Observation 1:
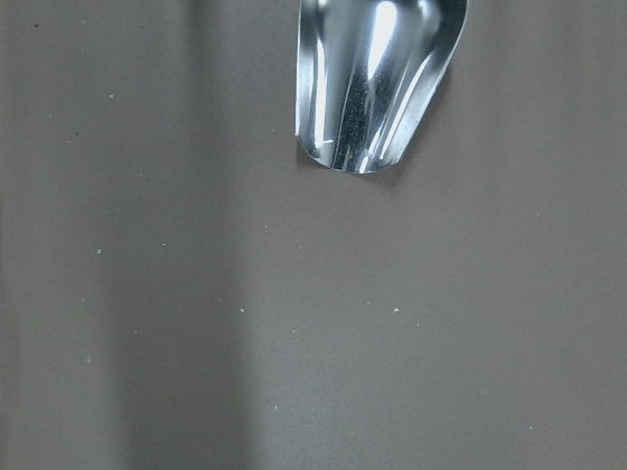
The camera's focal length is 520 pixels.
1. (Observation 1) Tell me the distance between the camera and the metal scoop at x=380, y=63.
31.7cm.
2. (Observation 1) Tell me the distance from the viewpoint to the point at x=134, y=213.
34.2cm.
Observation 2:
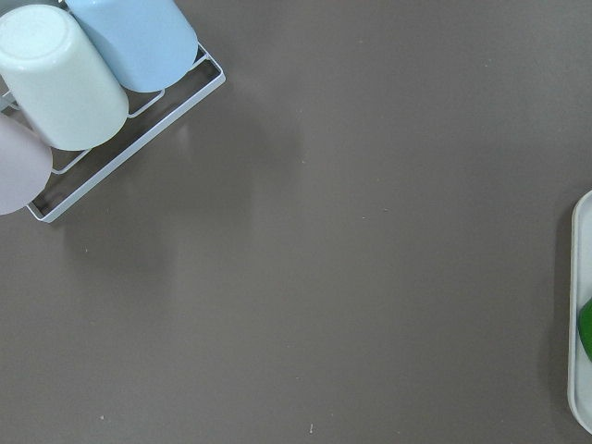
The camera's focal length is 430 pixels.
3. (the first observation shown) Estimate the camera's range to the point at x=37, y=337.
34.5cm.
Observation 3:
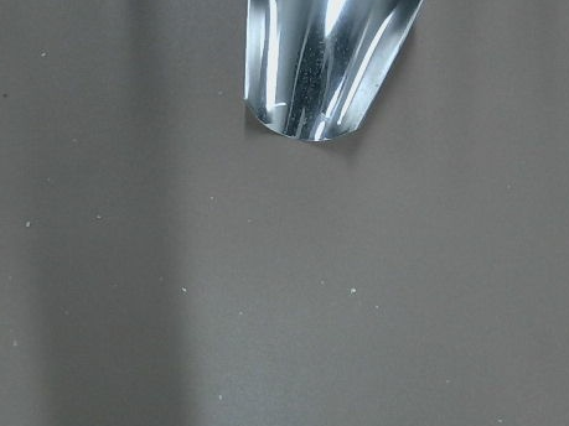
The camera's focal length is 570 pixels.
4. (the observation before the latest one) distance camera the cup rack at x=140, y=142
42.0cm.
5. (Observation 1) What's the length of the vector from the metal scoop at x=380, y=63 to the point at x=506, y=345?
20.1cm.
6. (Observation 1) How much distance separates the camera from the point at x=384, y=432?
34.9cm.
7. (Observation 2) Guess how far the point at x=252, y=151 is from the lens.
42.1cm.
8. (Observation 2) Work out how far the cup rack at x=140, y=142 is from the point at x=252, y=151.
10.9cm.
